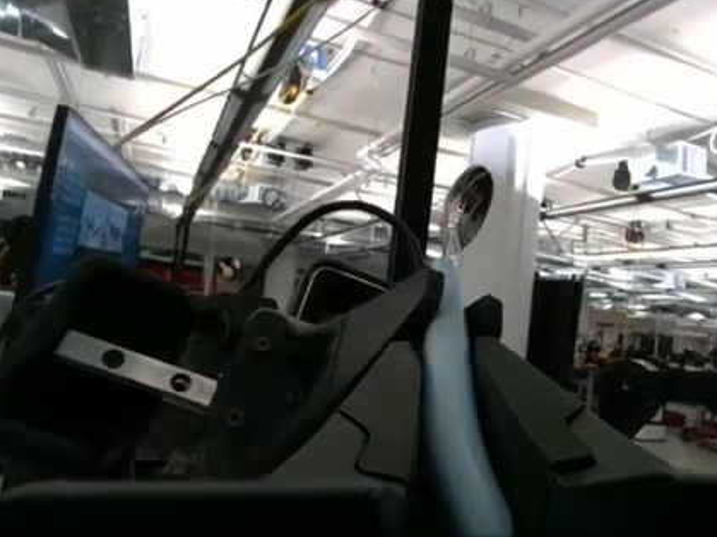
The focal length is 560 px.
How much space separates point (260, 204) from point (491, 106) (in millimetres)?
2324

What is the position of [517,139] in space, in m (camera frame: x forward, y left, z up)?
(3.868, -1.132, 0.915)

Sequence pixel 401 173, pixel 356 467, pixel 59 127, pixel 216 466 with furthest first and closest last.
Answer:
pixel 59 127
pixel 401 173
pixel 216 466
pixel 356 467

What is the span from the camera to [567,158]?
177.93 inches

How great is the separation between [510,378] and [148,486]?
61 millimetres

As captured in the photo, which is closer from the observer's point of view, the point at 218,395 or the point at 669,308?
the point at 218,395

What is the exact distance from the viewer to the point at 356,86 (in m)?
3.93

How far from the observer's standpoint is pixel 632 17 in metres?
2.61

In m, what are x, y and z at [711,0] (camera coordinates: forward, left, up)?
(2.634, -1.752, 1.331)

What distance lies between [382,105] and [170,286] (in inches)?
162.55

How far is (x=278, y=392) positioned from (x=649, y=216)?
18.334ft

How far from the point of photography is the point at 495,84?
3.52 m

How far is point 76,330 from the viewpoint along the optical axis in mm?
173

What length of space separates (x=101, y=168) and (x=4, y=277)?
1.023ft

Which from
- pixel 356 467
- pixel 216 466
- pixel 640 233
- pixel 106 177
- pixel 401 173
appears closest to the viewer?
pixel 356 467

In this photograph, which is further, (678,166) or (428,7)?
(678,166)

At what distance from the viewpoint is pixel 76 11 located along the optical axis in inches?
131.76

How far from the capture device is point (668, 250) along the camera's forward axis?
195.18 inches

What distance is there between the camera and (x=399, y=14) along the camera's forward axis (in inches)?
121.25

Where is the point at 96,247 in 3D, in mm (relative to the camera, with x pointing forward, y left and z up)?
(1086, 501, 41)

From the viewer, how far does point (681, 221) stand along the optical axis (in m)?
4.95

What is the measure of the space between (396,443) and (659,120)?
4466mm

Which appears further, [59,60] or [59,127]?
[59,60]
